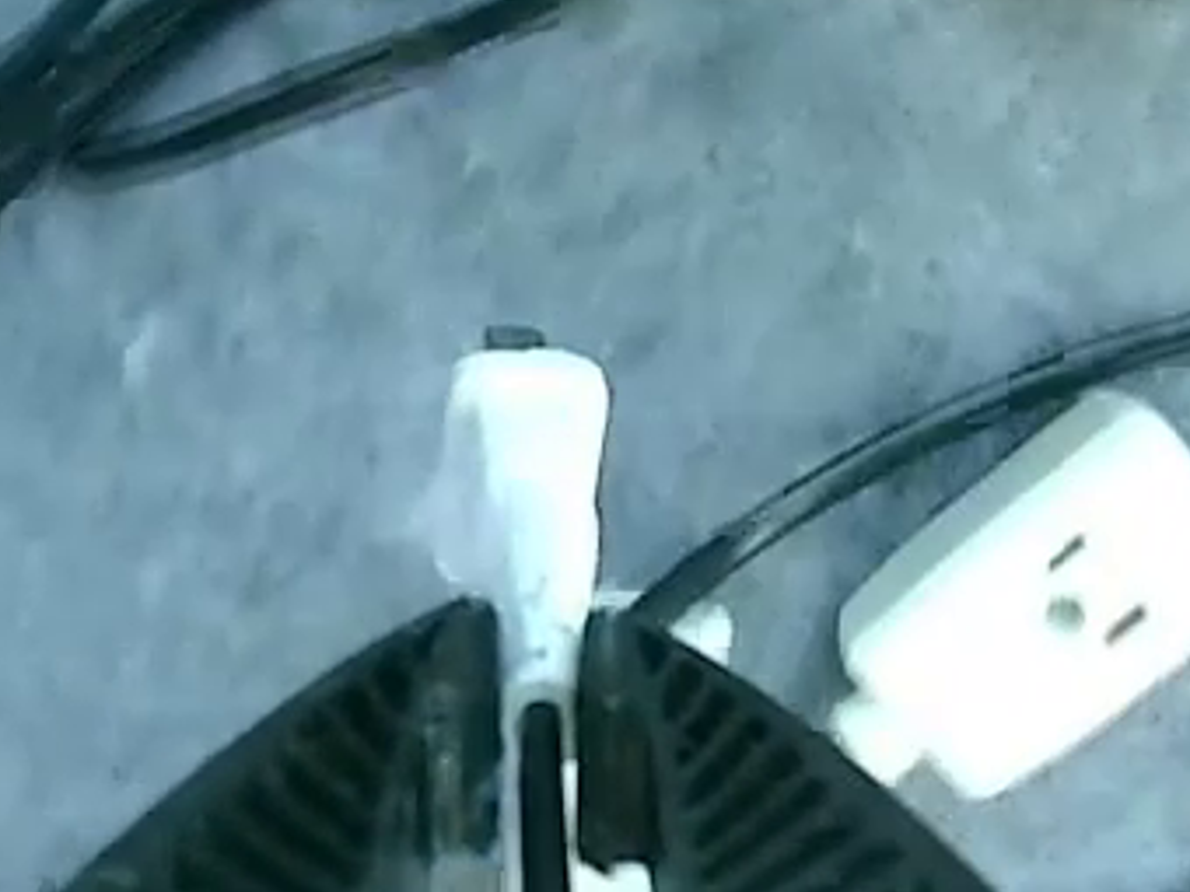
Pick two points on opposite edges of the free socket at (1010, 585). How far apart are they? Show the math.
Physical size ≈ 3.3 cm
Opposite edges: (948, 509), (1119, 718)
Size in the image = √((1119 - 948)² + (718 - 509)²) = 270 px
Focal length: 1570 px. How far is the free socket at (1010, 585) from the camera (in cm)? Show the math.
Distance = focal length · physical size / size in the image = 1570 · 3.3 / 270 = 19.2 cm
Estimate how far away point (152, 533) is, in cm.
20.7
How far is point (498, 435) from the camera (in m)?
0.14
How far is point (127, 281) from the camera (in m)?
0.20
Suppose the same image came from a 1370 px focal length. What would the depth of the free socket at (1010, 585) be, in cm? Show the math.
Distance = focal length · physical size / size in the image = 1370 · 3.3 / 270 = 16.7 cm
